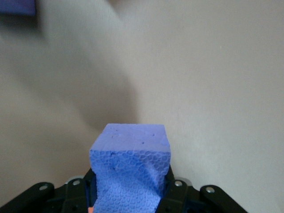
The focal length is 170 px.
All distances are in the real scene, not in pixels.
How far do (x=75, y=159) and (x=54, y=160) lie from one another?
0.032 m

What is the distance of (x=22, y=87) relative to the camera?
0.801ft

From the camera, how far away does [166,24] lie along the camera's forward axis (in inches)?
9.26

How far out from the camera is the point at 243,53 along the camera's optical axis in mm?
247

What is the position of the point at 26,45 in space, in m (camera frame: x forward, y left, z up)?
(0.233, 0.160, 0.086)

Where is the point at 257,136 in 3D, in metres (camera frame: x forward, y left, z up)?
(0.272, -0.182, -0.045)

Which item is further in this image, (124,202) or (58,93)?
(58,93)

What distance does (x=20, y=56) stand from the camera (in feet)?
0.773

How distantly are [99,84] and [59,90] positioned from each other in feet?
0.192

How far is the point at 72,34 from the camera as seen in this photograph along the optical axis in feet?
0.764

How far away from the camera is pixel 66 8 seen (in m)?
0.226

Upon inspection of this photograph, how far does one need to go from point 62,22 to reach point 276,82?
32.0cm

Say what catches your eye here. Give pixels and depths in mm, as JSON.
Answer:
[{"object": "purple block", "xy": [131, 169], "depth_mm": 124}]

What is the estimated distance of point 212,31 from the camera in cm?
23.9

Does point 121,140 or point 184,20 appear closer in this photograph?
point 121,140

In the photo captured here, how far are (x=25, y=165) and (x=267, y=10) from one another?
1.391 feet

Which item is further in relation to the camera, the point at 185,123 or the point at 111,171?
the point at 185,123

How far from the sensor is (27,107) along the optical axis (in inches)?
9.85
